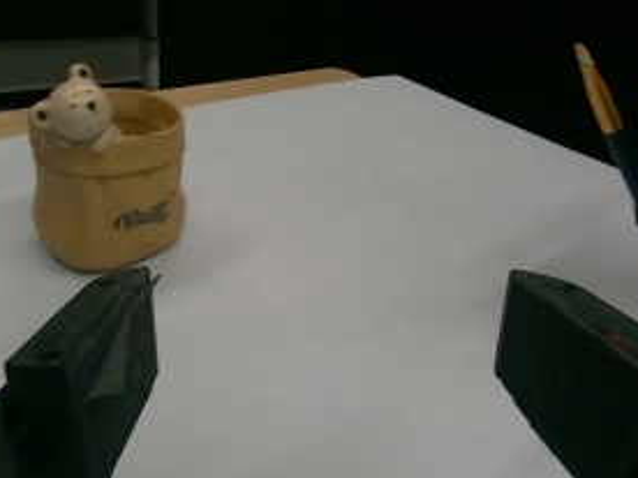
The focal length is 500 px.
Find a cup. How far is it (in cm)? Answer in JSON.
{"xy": [112, 190], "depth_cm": 25.2}
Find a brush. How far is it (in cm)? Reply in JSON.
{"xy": [627, 151], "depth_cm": 22.7}
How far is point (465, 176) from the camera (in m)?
0.451
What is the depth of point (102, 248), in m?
0.268
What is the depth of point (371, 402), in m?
0.236
